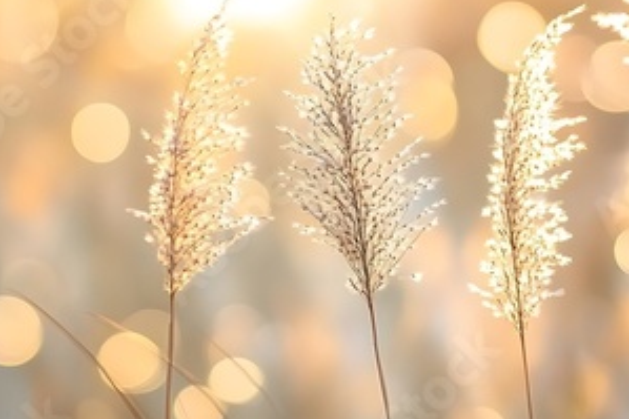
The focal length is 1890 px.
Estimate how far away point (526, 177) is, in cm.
123.1
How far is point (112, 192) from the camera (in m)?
1.290
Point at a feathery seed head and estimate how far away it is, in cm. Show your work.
Pixel: (526, 186)
Endpoints: (514, 325), (552, 22)
Apparent size = √((552 - 514)² + (325 - 22)²) = 305 px
Physical size ≈ 20.0 cm
Distance from the camera = focal length × physical size / apparent size = 1890 × 20.0 / 305 = 123.9 cm
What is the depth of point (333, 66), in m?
1.219
